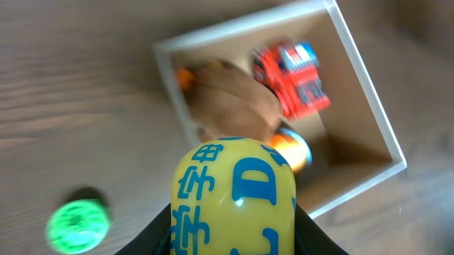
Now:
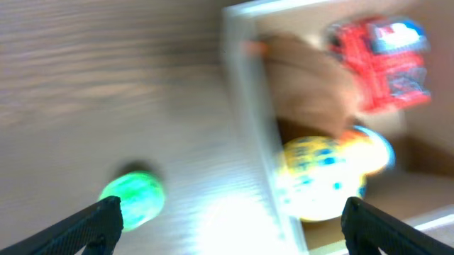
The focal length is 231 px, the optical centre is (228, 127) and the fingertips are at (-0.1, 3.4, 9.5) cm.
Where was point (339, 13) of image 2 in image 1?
[257, 40]
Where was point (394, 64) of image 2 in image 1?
[300, 78]
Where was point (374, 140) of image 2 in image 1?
[297, 141]
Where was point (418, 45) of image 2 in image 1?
[313, 61]
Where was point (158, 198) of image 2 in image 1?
[102, 223]
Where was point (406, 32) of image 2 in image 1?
[303, 52]
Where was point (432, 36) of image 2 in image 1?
[323, 54]
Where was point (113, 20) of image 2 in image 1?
[58, 57]
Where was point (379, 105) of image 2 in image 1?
[296, 112]
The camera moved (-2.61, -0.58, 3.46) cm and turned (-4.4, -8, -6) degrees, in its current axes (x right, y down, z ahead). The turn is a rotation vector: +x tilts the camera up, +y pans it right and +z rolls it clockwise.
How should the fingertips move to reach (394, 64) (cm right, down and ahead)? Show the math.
Same point in image 1: (300, 78)
Lens distortion: small
Corrected for the turn = (300, 78) rotated by (4.4, 8, 6) degrees = (345, 66)
Shift in x = 345 − 394 = -49 px
Pixels from centre = 345 − 228 = 117 px
Depth = (focal length × move right − pixels from centre × move ahead) / shift = (231 × (-2.61) − 117 × 3.46) / (-49) = (-602.91 − 404.82) / (-49) = -1007.73 / (-49) = 20.6 cm
Right of the camera ≈ 14.9 cm
Down from the camera ≈ -5.8 cm
From the fingertips = (right, down, depth) − fingertips = (14.9, -5.8, 20.6) − (-0.1, 3.4, 9.5) = (15.0, -9.2, 11.1) cm
Between the fingers? no
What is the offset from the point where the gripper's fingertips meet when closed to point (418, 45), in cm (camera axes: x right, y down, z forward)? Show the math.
Same point in image 1: (313, 61)
Lens distortion: small
Corrected for the turn = (313, 61) rotated by (4.4, 8, 6) degrees = (363, 48)
Shift in x = 363 − 418 = -55 px
Pixels from centre = 363 − 228 = 135 px
Depth = (focal length × move right − pixels from centre × move ahead) / shift = (231 × (-2.61) − 135 × 3.46) / (-55) = (-602.91 − 467.1) / (-55) = -1070.01 / (-55) = 19.5 cm
Right of the camera ≈ 16.3 cm
Down from the camera ≈ -7.0 cm
From the fingertips = (right, down, depth) − fingertips = (16.3, -7.0, 19.5) − (-0.1, 3.4, 9.5) = (16.4, -10.4, 10.0) cm
Between the fingers? no
